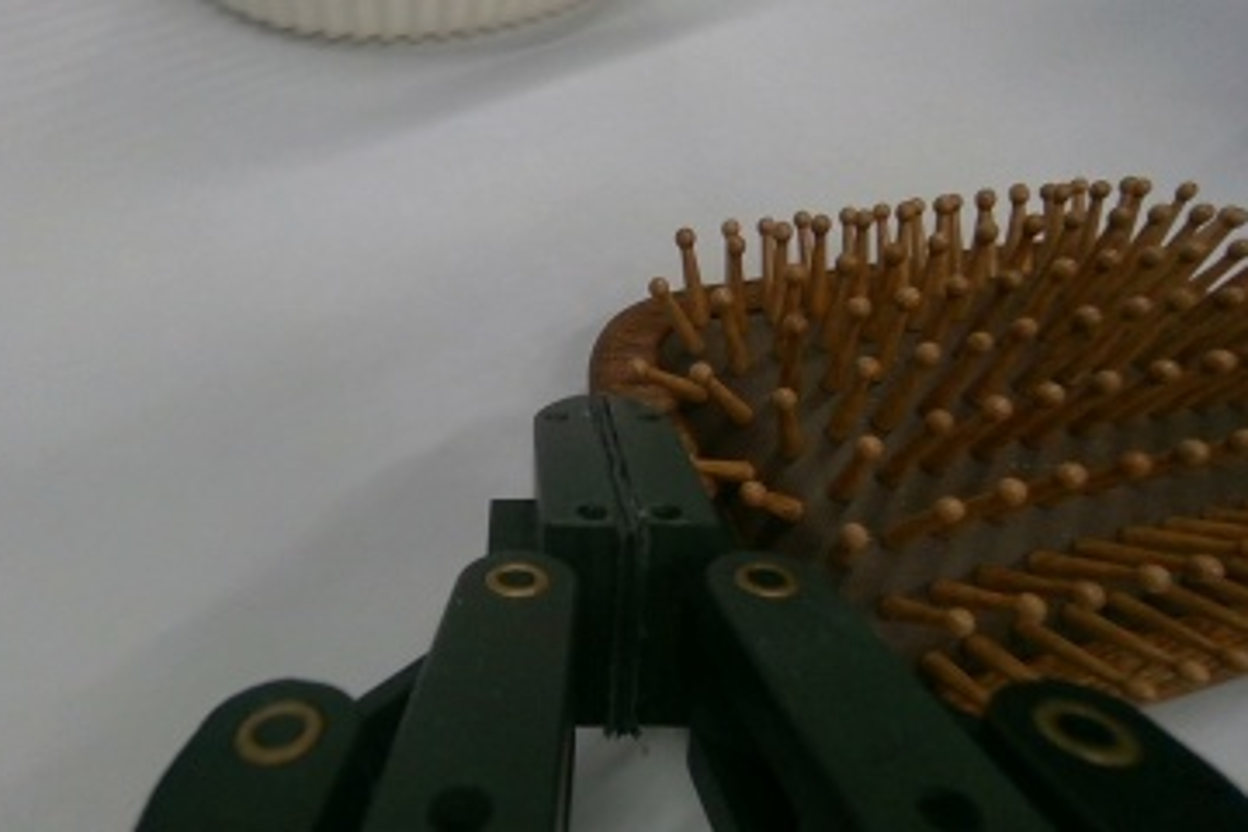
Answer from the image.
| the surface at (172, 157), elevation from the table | 0.0cm |
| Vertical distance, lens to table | 11.0cm |
